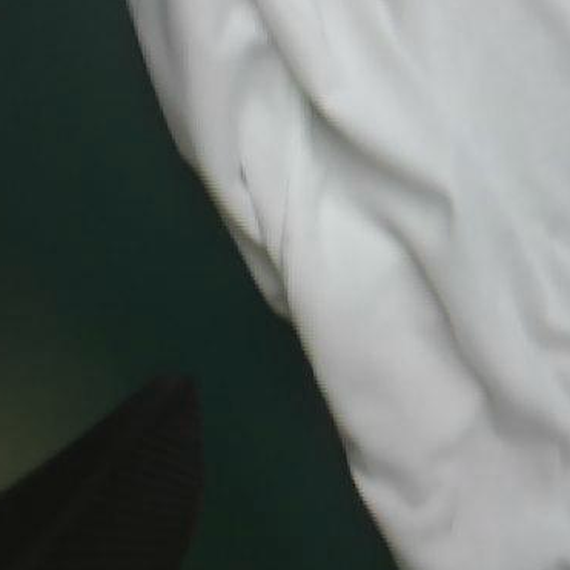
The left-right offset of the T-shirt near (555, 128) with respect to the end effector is 0.06 m to the right.
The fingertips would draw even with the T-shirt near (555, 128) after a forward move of 0.19 m.
